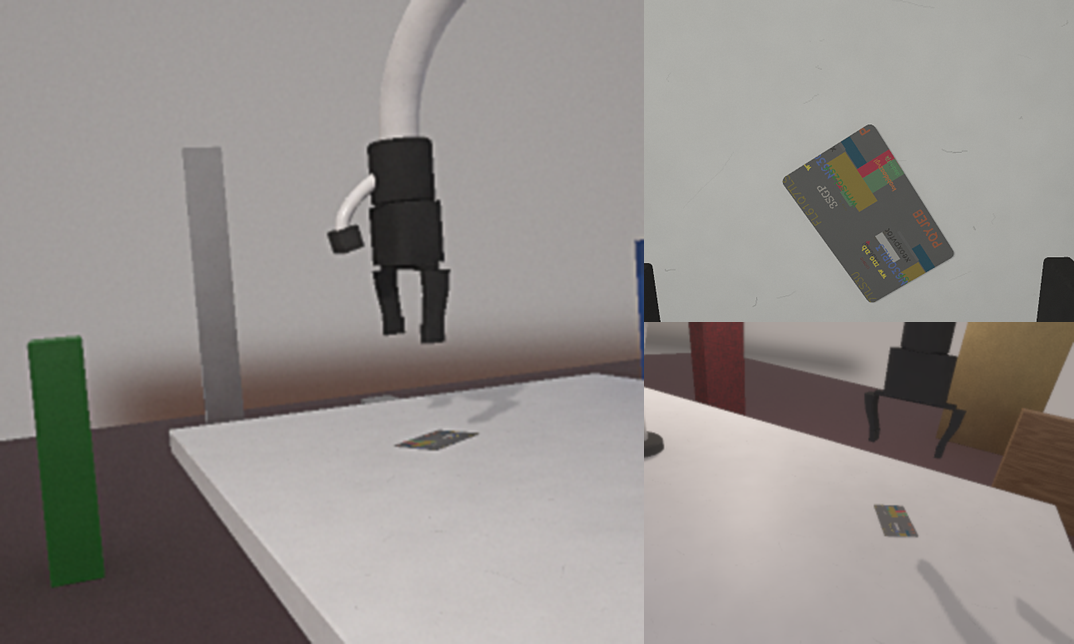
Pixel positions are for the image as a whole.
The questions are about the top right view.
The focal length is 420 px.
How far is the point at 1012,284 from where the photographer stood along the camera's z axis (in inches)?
9.30

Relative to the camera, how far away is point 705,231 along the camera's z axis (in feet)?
0.709

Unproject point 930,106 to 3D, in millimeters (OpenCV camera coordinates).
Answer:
(35, -27, 206)

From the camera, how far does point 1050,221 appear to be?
227mm

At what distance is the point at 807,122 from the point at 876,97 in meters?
0.035

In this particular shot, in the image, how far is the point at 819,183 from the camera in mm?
212

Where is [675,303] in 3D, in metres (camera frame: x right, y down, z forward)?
(-0.099, 0.077, 0.226)

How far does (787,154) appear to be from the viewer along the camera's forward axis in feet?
0.683

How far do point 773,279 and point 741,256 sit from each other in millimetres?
21

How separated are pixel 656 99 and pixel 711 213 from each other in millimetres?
62

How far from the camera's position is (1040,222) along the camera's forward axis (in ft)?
0.745

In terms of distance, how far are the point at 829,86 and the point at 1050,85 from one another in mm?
107

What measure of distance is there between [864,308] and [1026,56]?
15.6 centimetres

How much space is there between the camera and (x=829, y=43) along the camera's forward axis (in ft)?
0.640

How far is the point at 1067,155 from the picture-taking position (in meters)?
0.218

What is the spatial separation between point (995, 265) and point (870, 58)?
130 mm

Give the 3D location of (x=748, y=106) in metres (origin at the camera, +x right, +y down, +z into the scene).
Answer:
(-0.053, -0.026, 0.200)

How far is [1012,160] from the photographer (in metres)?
0.216
